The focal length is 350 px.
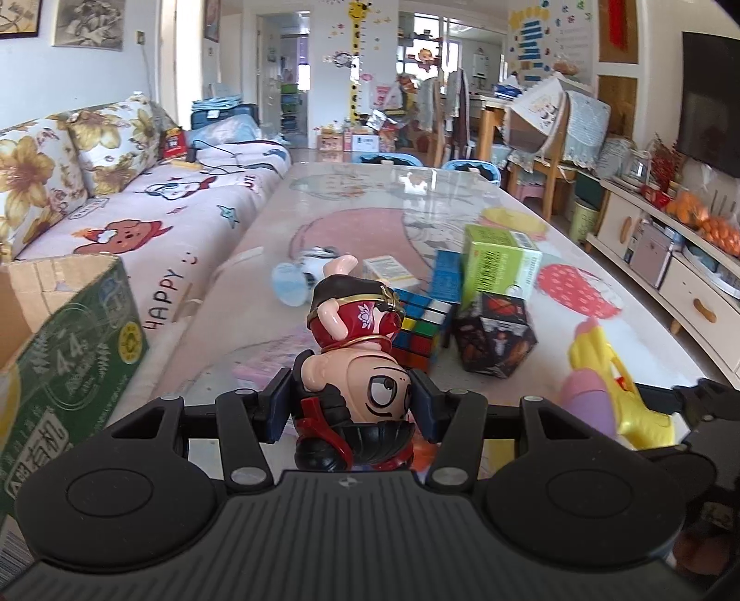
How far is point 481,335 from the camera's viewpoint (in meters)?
0.239

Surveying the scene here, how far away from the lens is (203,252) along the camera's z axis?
0.663 metres

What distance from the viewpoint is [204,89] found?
2391mm

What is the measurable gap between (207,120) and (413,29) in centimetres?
392.8

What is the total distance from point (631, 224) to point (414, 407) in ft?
5.650

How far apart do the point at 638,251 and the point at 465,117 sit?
1342mm

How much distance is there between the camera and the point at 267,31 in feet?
11.322

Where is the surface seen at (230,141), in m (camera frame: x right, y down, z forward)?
(-0.643, -0.800, 1.614)

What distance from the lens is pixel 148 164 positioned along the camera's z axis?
1231 mm

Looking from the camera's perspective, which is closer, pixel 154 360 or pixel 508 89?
pixel 154 360

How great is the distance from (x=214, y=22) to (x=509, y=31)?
9.376ft

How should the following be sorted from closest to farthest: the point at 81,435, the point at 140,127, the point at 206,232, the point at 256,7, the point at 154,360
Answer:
1. the point at 81,435
2. the point at 154,360
3. the point at 206,232
4. the point at 140,127
5. the point at 256,7

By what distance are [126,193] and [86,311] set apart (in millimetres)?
1064

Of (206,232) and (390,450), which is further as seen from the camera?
(206,232)

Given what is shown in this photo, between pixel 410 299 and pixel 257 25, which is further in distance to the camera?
pixel 257 25

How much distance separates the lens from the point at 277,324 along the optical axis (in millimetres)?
315

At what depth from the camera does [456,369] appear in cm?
26.8

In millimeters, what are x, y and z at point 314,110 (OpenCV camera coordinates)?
(-470, -2249, 3821)

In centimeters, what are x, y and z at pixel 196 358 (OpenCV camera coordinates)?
(-13.4, 5.6, 27.1)

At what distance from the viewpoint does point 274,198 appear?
655mm

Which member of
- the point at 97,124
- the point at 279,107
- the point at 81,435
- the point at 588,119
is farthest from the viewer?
the point at 279,107

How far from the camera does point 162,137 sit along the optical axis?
1.478m

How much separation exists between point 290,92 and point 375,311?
5458mm
